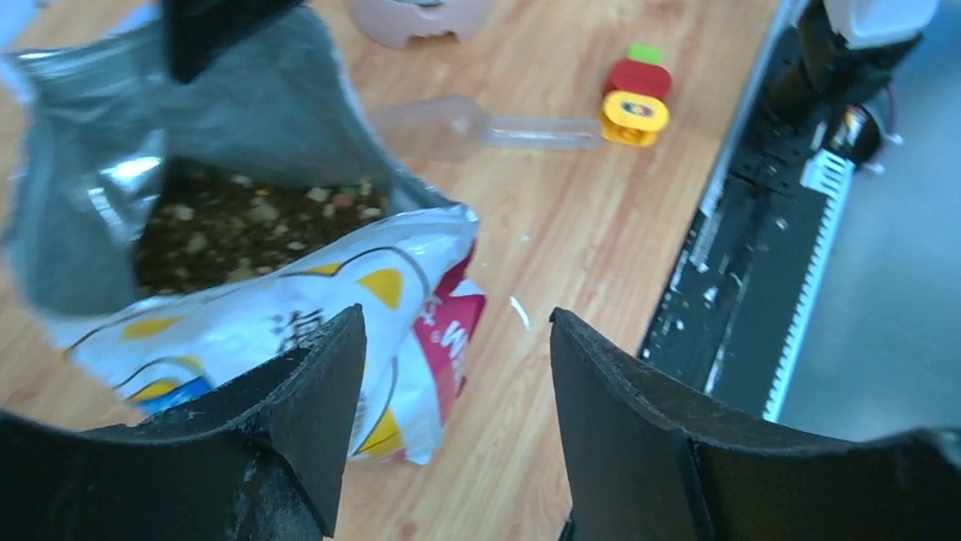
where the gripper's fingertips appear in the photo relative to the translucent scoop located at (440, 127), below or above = below
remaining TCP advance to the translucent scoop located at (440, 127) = 33.0 cm
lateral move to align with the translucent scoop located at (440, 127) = 2.1 cm to the left
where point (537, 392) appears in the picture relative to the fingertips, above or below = below
